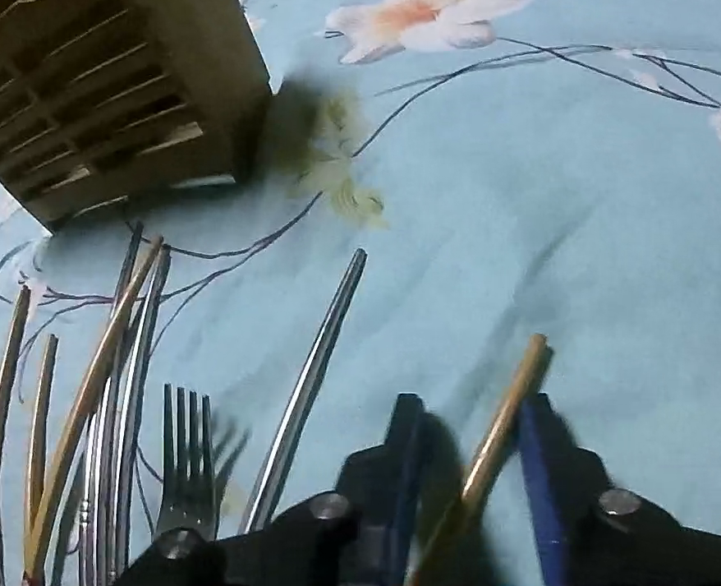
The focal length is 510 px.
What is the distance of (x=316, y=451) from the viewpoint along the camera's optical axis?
129 millimetres

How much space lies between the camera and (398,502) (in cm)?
8.7

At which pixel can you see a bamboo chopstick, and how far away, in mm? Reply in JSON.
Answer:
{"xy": [512, 402], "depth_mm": 115}

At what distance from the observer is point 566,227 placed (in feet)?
0.44

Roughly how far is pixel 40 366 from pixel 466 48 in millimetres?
227

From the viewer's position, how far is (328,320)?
147 mm

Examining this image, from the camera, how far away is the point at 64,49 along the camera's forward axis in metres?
0.14

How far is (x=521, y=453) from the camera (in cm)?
10.7

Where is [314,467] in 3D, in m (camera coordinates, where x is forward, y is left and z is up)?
(0.127, 0.013, -0.045)

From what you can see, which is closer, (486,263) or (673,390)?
(673,390)

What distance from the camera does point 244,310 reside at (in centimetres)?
16.0

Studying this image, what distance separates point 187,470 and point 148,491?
0.02 meters

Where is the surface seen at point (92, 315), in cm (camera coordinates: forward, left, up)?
(18.8, 11.2, -1.0)

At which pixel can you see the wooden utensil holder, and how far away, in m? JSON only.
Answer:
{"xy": [96, 43], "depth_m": 0.144}

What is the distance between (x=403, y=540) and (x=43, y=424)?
0.16 metres

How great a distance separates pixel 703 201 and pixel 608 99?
54mm

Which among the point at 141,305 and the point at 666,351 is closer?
the point at 666,351

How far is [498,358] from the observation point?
0.408 ft

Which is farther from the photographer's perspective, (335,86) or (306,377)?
(335,86)
